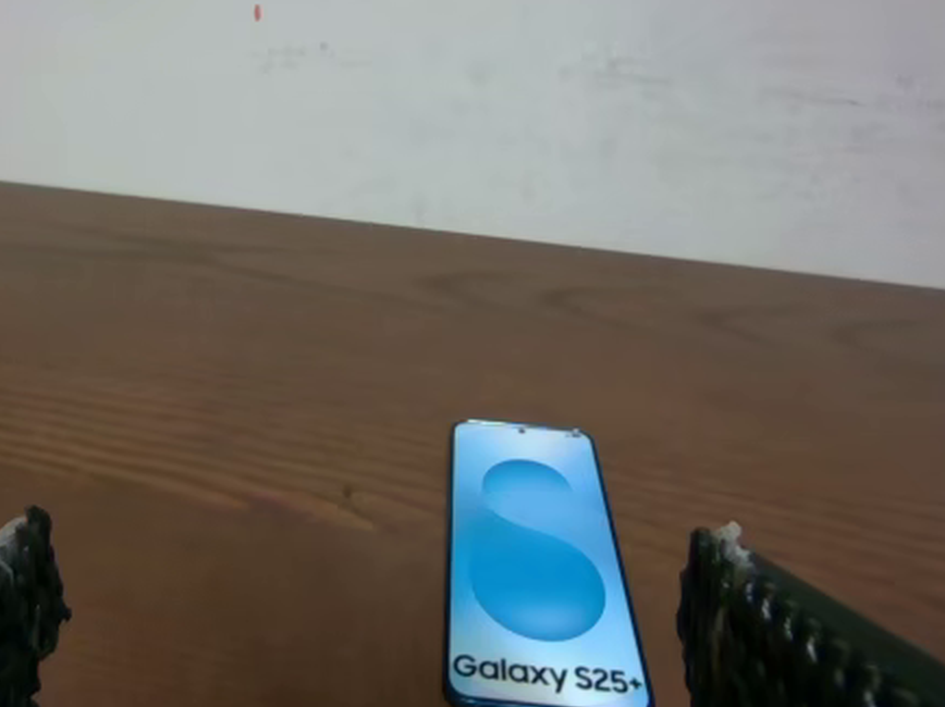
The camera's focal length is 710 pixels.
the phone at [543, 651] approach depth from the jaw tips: 11 centimeters
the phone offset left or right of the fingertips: right: 6 centimeters
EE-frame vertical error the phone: down: 15 centimeters
